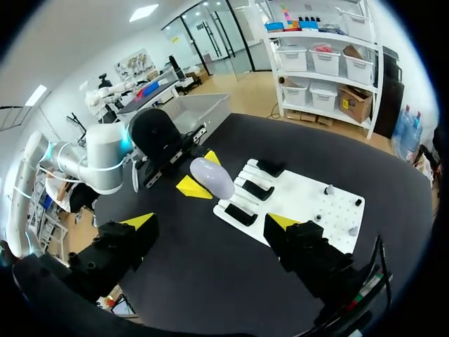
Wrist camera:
Depth estimate for the case, please. [centimeters]
around 14.6 cm

The case: how wide, in centimeters?
around 2.7 cm

What is the longest measurement of the case, in centimeters?
around 5.5 cm

